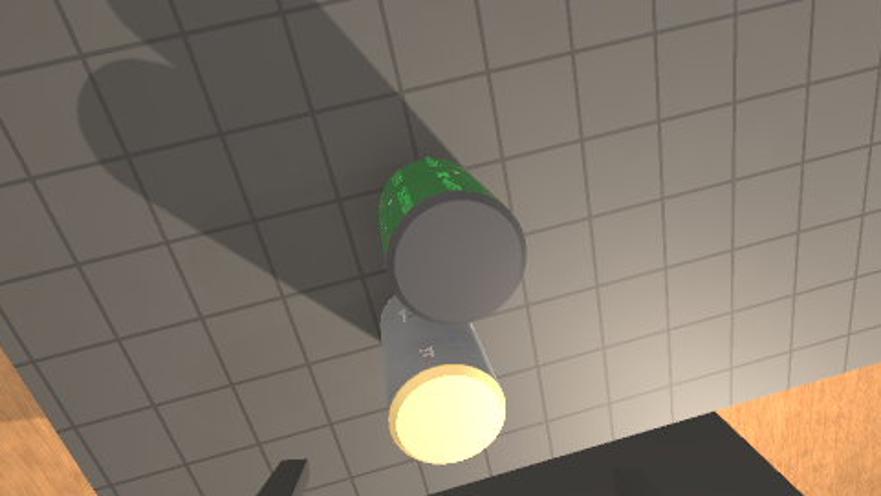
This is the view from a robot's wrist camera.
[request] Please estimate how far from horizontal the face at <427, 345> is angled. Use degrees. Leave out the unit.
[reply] 90
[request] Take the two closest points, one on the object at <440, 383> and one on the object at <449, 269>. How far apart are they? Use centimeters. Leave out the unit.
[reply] 1.7
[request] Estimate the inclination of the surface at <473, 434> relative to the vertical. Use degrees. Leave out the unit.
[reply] 90
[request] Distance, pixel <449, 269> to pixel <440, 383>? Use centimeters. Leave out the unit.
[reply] 6.1
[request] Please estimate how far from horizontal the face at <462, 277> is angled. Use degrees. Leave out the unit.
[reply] 0
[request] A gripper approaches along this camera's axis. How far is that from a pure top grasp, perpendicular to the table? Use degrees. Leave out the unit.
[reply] 20
